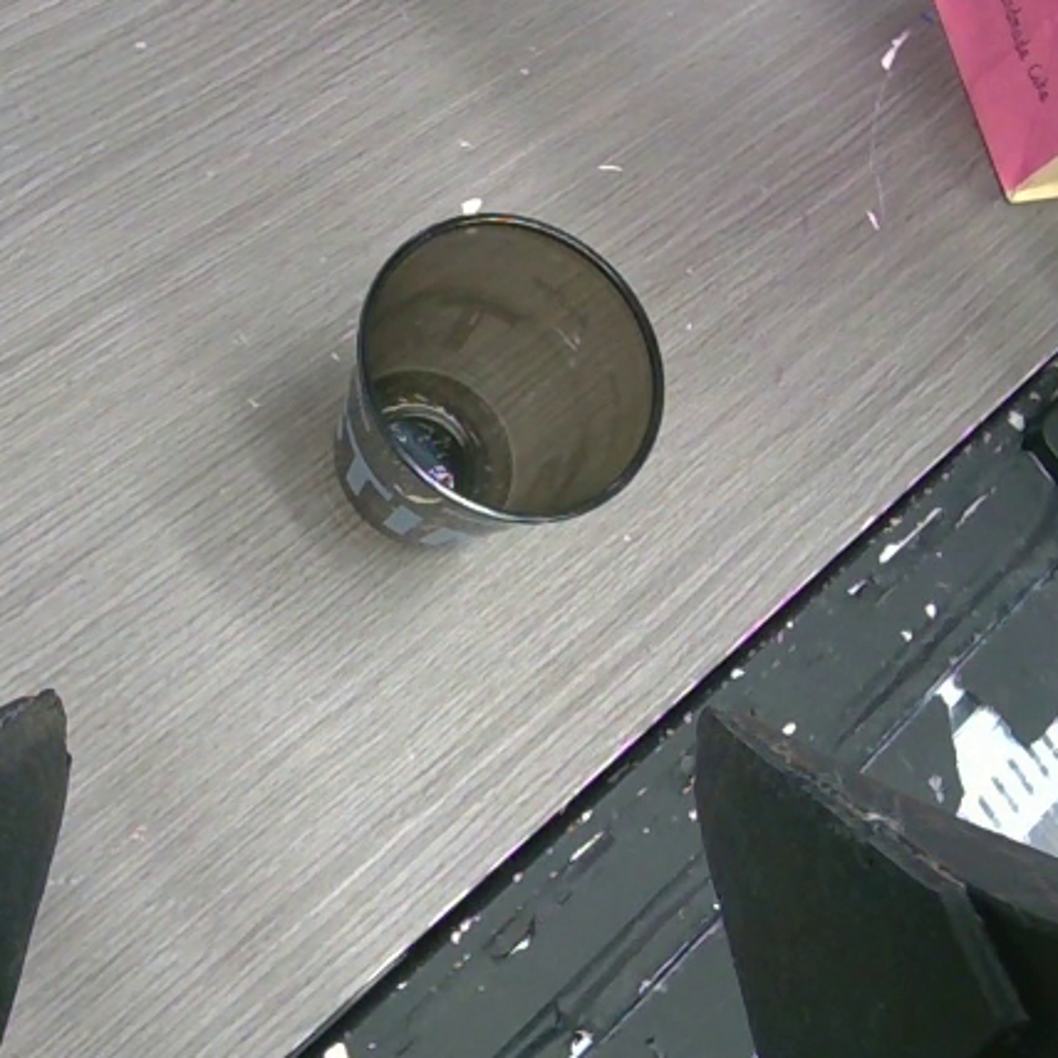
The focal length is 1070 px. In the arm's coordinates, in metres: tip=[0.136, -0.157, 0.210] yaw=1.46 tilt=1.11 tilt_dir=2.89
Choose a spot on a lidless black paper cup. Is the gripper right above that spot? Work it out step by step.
Lidless black paper cup: at (499, 402)
Going straight down, the gripper lands at: (212, 780)
Gap right in the picture ≈ 0.087 m
Gap up in the picture ≈ 0.124 m
Picture right, in the arm's axes = (cos(yaw), sin(yaw)) = (cos(1.46), sin(1.46)) = (0.111, 0.994)
Picture up, in the arm's axes = (-sin(yaw), cos(yaw)) = (-0.994, 0.111)
Move = gap right * picture right + gap up * picture up = 0.087 * (0.111, 0.994) + 0.124 * (-0.994, 0.111) = (-0.114, 0.100) m
Goal = tip + move = (0.136, -0.157) + (-0.114, 0.100) = (0.022, -0.057) m
Distance to move = sqrt((-0.114)^2 + 0.100^2) = 0.152 m
Lined up (within 0.02 m)? 0.152 >= 0.02, so no
